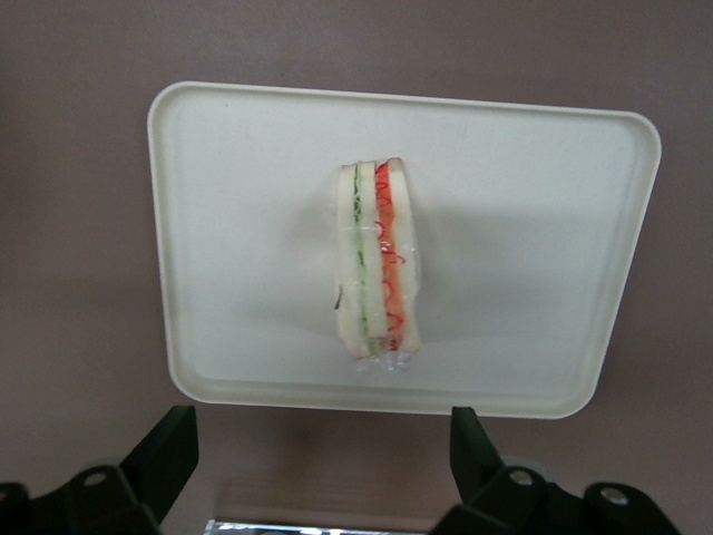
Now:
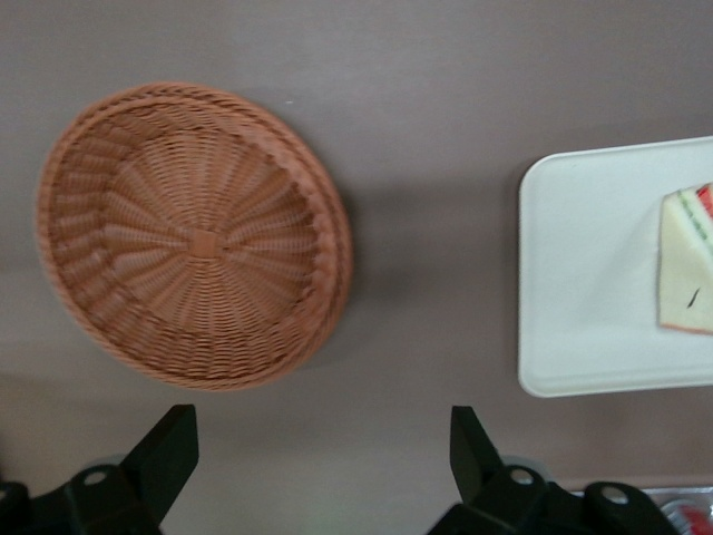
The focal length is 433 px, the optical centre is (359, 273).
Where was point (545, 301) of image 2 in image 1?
[204, 280]
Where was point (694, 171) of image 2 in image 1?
[377, 138]
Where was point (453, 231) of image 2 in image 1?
[78, 166]
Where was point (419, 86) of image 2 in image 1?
out of view
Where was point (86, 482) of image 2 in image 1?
on the gripper
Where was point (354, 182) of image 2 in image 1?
out of view
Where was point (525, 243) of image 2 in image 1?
[170, 198]
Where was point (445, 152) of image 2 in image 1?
[52, 51]
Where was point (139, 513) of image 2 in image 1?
on the gripper
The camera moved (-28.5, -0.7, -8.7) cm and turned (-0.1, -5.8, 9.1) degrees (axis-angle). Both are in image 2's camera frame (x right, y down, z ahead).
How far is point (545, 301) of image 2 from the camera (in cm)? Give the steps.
Match in image 1: (204, 280)
Lens distortion: small
Corrected for the turn = (204, 280) rotated by (0.1, 5.8, -9.1) degrees = (255, 299)
Disparity in x = 255 - 545 = -290 px
Pixels from centre = 255 - 359 = -104 px
Depth = (focal length * move right - pixels from centre * move ahead) / disparity = (433 * (-28.5) - (-104) * (-8.7)) / (-290) = (-12340.5 - 904.8) / (-290) = -13245.3 / (-290) = 45.7 cm
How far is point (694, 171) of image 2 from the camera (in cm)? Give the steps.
Match in image 1: (377, 138)
Lens distortion: small
Corrected for the turn = (377, 138) rotated by (0.1, 5.8, -9.1) degrees = (399, 132)
Disparity in x = 399 - 694 = -295 px
Pixels from centre = 399 - 359 = 40 px
Depth = (focal length * move right - pixels from centre * move ahead) / disparity = (433 * (-28.5) - 40 * (-8.7)) / (-295) = (-12340.5 - (-348)) / (-295) = -11992.5 / (-295) = 40.7 cm
